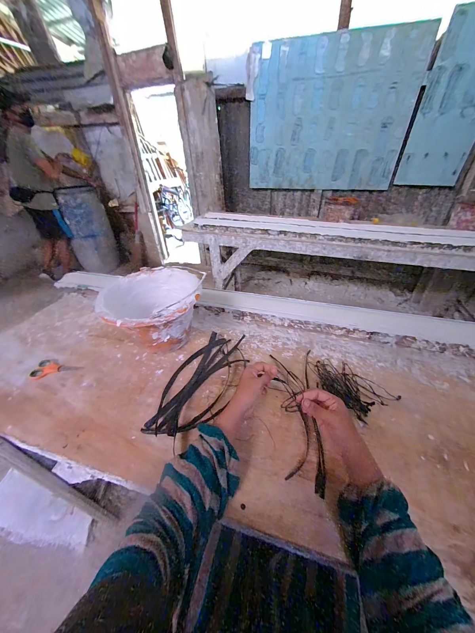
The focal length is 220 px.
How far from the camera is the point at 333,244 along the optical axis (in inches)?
53.25

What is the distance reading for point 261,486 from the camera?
0.379 meters

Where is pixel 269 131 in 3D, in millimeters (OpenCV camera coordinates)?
(292, -1670, 1994)

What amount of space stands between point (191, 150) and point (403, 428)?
8.355 ft

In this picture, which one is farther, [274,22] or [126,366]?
[274,22]

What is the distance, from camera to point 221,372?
56.7cm

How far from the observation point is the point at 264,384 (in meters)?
0.445

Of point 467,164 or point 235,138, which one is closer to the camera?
point 467,164

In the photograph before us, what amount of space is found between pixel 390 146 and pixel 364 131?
0.239 metres

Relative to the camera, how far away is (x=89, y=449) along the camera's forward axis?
0.433 m

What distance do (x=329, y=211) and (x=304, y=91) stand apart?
0.987m

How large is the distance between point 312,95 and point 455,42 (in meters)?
0.842

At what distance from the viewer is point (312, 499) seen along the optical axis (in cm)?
36.5

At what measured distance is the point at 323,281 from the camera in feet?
8.422

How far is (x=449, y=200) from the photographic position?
1.830 meters

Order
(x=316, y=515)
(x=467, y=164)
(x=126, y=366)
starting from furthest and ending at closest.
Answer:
1. (x=467, y=164)
2. (x=126, y=366)
3. (x=316, y=515)

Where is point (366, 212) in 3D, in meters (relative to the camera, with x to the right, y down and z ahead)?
(1.245, -1.001, 2.124)

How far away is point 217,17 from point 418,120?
1.683 metres

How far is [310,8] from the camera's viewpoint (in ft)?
4.902

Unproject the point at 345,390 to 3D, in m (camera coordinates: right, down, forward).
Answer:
(0.251, 0.173, 0.514)

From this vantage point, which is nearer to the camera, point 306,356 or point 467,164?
point 306,356

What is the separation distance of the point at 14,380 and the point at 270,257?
8.647 feet

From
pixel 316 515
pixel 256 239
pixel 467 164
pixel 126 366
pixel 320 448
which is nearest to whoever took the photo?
pixel 316 515
